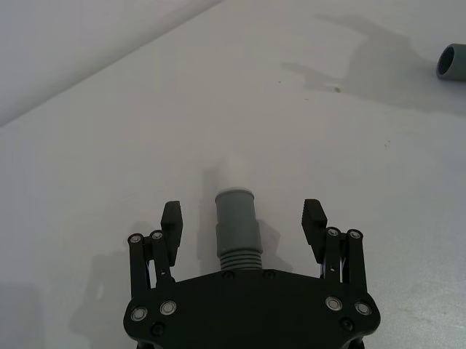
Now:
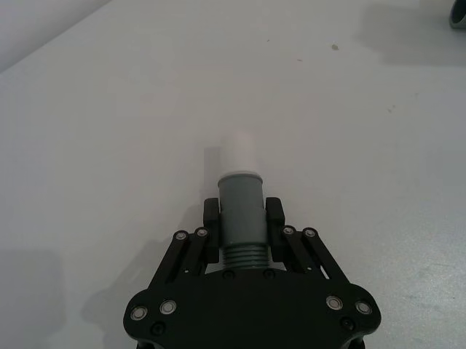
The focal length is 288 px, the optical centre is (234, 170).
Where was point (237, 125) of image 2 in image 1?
[249, 152]
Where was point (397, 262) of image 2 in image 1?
[391, 277]
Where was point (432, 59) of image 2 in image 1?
[423, 103]
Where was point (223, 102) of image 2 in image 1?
[238, 132]
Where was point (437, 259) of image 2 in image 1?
[428, 277]
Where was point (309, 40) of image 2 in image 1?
[315, 84]
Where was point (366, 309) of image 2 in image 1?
on the gripper
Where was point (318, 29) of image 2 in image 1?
[323, 75]
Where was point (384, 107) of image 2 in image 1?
[380, 143]
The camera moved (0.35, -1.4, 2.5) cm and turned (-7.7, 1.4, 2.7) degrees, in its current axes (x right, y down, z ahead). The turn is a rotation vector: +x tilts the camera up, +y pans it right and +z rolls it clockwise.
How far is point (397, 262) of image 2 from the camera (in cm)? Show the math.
Match in image 1: (391, 277)
Lens distortion: small
Without the rotation = (391, 277) rotated by (7.7, -1.4, -2.7) degrees = (380, 227)
Parallax in y = 227 - 262 = -35 px
Pixels from centre = 227 - 170 = 57 px
Depth = (focal length · move down - pixels from centre · move ahead) / parallax = (288 · (-1.4) - 57 · 2.5) / (-35) = (-403.2 - 142.5) / (-35) = -545.7 / (-35) = 15.6 cm
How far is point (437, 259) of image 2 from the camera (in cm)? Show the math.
Match in image 1: (428, 277)
Lens distortion: small
Without the rotation = (428, 277) rotated by (7.7, -1.4, -2.7) degrees = (415, 225)
Parallax in y = 225 - 259 = -34 px
Pixels from centre = 225 - 170 = 55 px
Depth = (focal length · move down - pixels from centre · move ahead) / parallax = (288 · (-1.4) - 55 · 2.5) / (-34) = (-403.2 - 137.5) / (-34) = -540.7 / (-34) = 15.9 cm
